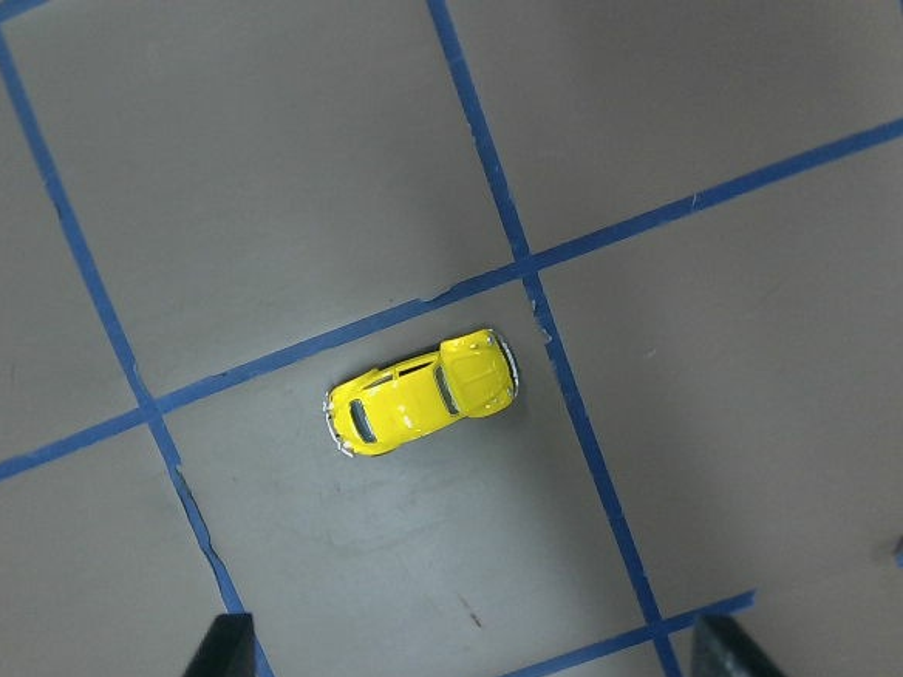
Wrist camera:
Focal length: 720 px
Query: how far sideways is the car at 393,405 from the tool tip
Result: 0.9 inches to the left
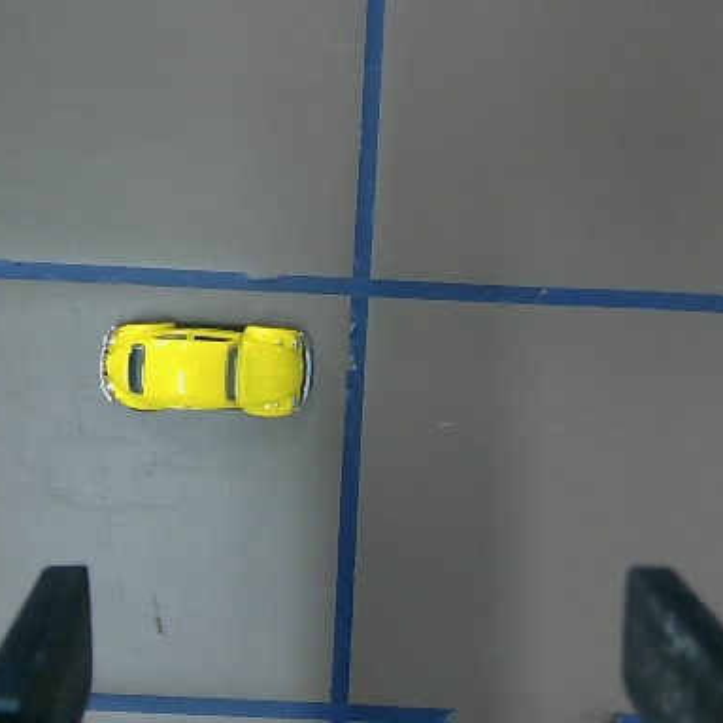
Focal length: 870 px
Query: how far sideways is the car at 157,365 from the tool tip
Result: 3.1 inches to the left
